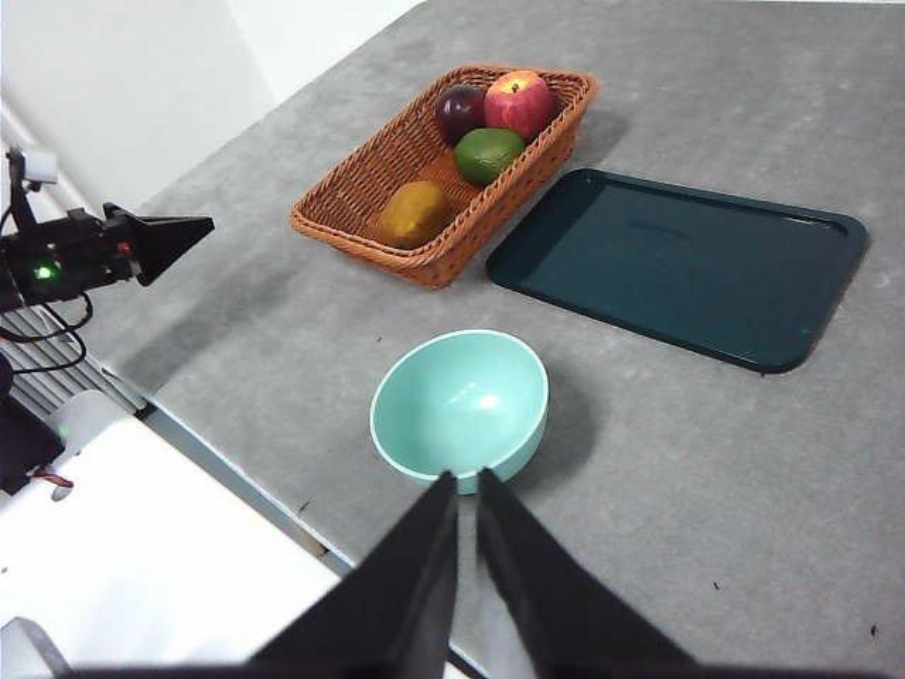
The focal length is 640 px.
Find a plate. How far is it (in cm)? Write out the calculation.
Location: (680, 262)
Edges: (534, 206), (838, 306)
Span in pixels = sqrt((838 - 534)**2 + (306 - 206)**2) = 320 px
Real span ~ 27.1 cm
Depth = focal length * real span / span in pixels = 640 * 27.1 / 320 = 54.2 cm
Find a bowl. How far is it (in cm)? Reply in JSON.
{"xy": [460, 403], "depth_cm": 46.2}
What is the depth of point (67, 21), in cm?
127.3
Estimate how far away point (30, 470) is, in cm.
53.7
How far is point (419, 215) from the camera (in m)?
0.565
